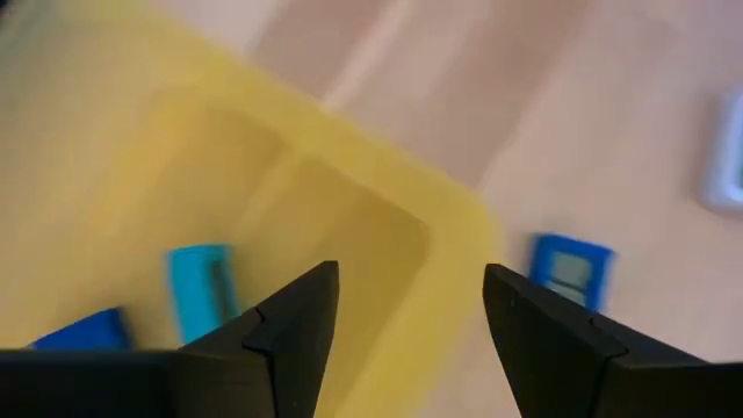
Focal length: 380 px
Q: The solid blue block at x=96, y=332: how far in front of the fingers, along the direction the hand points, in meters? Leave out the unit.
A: 0.044
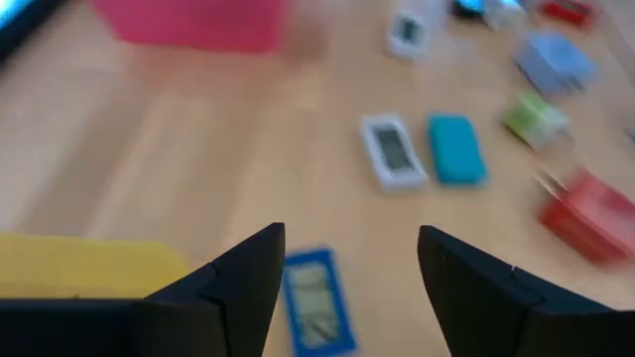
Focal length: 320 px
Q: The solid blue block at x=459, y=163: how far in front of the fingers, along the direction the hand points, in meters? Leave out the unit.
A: 0.139
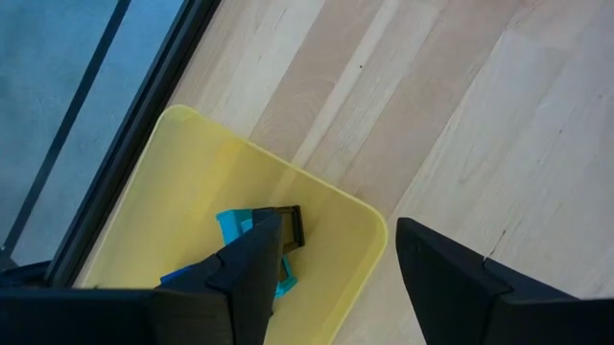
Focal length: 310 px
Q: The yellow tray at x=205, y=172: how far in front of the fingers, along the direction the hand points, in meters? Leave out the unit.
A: 0.181
